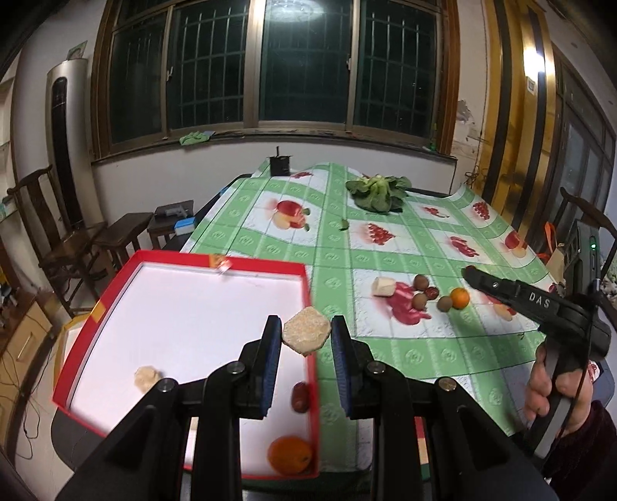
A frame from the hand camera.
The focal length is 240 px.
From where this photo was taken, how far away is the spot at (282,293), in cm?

31 centimeters

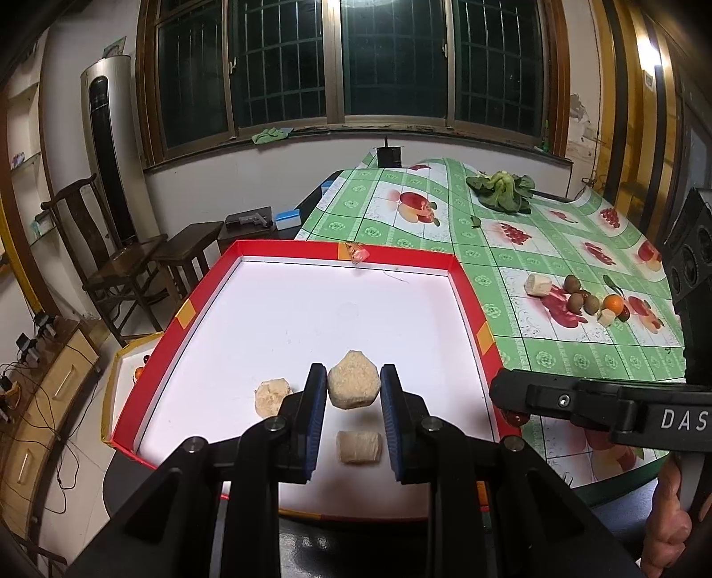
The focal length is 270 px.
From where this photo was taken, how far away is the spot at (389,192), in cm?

45 centimeters

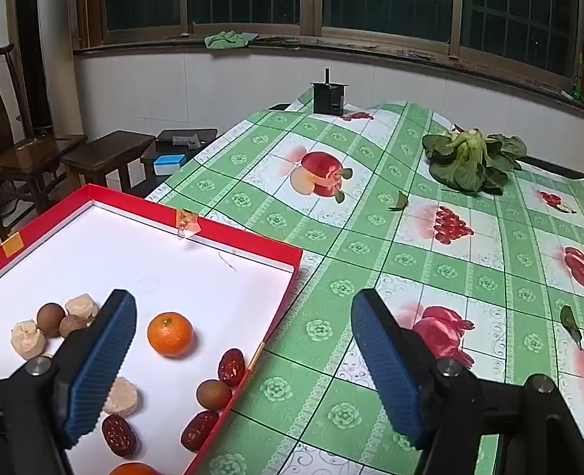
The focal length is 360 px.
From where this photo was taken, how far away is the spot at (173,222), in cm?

35 centimeters

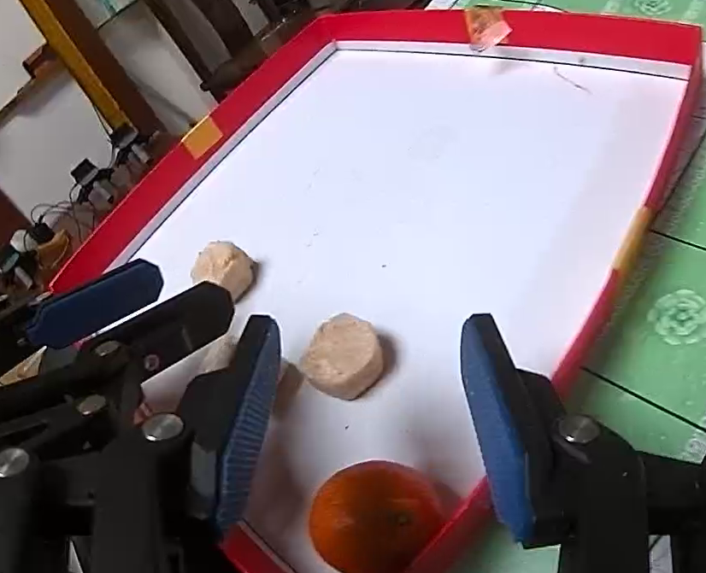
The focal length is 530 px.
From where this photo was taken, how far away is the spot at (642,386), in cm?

14 centimeters

